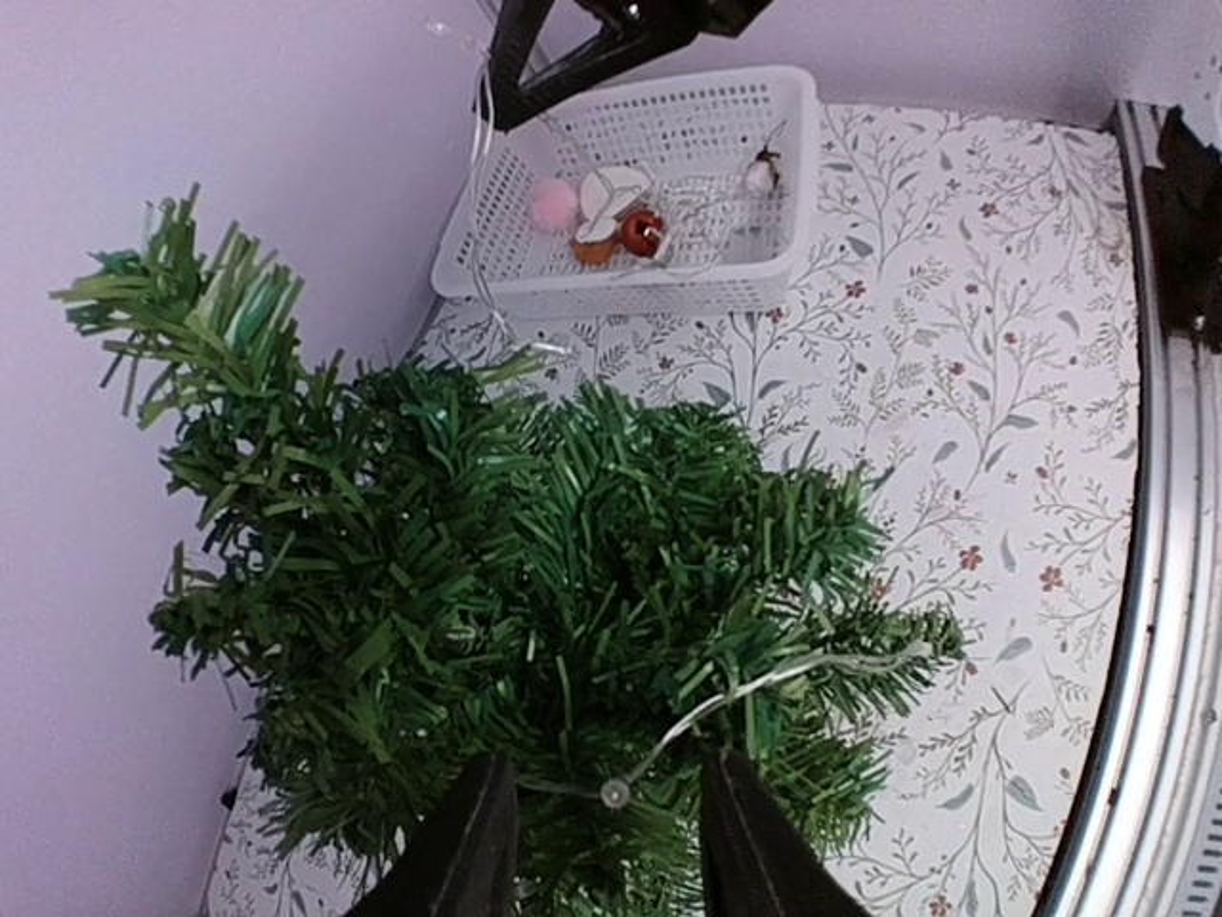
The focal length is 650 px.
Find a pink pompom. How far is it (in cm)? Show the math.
Pixel: (554, 199)
Edges: (529, 206), (579, 206)
Apparent size = 579 - 529 = 50 px
Real size ≈ 5.3 cm
Depth = focal length · real size / apparent size = 650 · 5.3 / 50 = 68.9 cm
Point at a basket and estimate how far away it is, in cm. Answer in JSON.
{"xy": [694, 128], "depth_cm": 61.5}
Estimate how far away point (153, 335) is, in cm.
10.7
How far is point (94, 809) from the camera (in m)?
0.434
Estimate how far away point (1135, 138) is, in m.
0.465
